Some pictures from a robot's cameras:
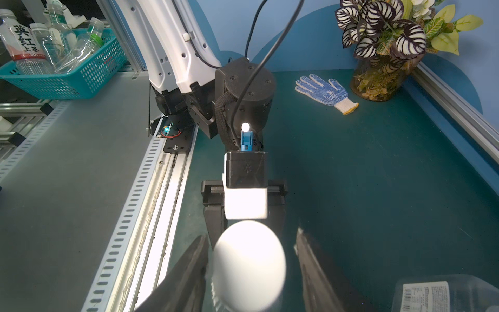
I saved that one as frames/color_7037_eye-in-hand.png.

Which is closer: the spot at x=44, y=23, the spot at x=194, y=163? The spot at x=194, y=163.
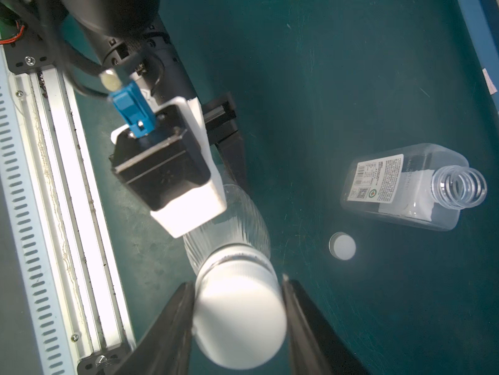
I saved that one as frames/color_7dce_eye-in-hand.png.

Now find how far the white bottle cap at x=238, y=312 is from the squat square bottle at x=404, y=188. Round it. 25 cm.
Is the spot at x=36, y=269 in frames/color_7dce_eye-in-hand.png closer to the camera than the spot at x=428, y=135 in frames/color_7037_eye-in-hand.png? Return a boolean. True
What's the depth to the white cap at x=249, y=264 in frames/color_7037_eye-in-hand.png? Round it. 8 cm.
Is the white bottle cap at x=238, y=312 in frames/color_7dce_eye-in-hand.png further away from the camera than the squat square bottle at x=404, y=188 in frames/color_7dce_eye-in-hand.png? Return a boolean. False
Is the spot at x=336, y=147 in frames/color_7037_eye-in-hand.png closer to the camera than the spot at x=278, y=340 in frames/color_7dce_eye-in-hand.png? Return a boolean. False
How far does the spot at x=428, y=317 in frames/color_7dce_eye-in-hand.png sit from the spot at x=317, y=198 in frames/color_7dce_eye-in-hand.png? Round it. 26 cm.
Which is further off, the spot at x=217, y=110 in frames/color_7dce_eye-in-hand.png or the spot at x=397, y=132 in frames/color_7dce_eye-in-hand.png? The spot at x=397, y=132 in frames/color_7dce_eye-in-hand.png.
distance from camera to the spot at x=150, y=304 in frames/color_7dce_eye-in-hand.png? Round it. 32 cm.
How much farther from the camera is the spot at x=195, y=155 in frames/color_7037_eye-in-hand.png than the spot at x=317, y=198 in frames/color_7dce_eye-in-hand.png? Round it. 11 cm.
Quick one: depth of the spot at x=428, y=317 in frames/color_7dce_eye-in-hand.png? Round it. 39 cm.
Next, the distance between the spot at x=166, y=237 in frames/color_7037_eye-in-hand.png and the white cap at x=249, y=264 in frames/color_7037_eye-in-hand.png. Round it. 35 cm.
